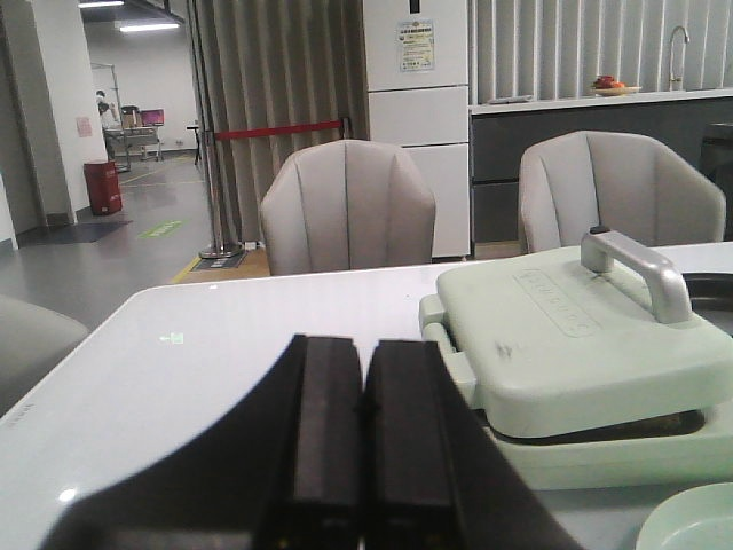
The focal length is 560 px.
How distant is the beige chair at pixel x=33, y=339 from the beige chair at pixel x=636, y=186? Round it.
131 centimetres.
